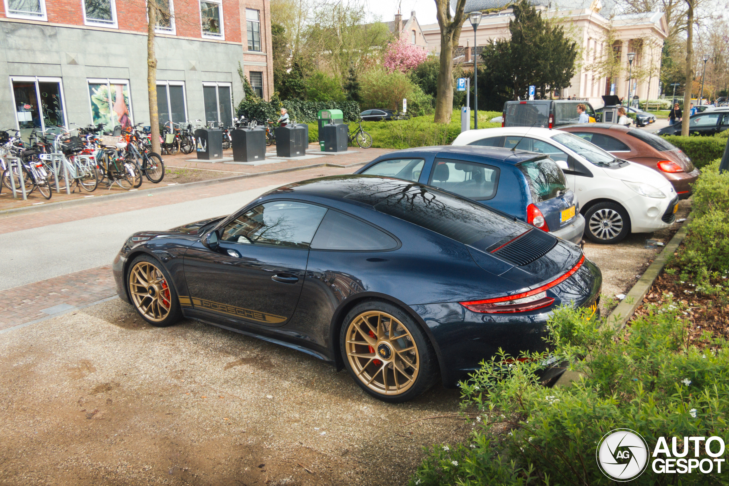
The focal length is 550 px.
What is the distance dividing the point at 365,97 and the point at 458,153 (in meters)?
34.8

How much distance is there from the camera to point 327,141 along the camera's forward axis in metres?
22.7

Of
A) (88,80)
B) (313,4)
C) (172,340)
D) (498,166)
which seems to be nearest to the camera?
(172,340)

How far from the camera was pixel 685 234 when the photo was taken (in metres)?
7.62

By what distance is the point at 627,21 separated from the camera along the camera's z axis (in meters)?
51.9

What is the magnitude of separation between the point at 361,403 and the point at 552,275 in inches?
60.1

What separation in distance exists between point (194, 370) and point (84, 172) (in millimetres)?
10915

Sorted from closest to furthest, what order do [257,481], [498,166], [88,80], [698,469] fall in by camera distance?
[698,469] < [257,481] < [498,166] < [88,80]

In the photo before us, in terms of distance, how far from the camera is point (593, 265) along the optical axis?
4.15 meters

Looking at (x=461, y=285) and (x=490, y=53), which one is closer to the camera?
(x=461, y=285)

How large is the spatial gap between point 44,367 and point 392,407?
282 cm

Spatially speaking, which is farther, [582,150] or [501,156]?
[582,150]

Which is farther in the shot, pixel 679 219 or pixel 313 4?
pixel 313 4

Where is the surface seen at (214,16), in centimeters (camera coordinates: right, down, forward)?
(-744, -1126, 2730)

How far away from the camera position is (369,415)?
3.56 m

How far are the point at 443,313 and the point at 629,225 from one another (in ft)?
18.7

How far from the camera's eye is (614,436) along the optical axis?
1803 mm

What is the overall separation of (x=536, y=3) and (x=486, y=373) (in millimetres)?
64524

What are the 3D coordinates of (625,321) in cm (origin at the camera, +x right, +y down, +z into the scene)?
(222, 67, 468)

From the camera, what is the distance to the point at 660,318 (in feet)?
8.34

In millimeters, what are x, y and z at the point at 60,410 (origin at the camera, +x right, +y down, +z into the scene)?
(-2056, 1134, 3713)

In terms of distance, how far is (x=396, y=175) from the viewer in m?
6.64

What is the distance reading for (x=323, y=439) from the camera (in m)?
3.31
